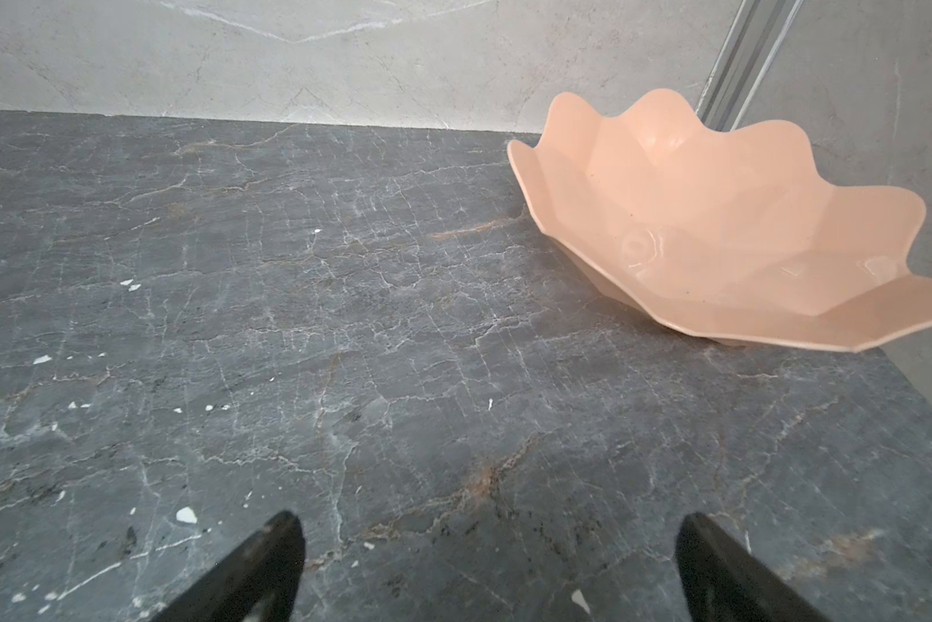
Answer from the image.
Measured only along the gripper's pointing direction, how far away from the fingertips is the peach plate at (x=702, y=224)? 24.0 cm
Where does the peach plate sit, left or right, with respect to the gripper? right
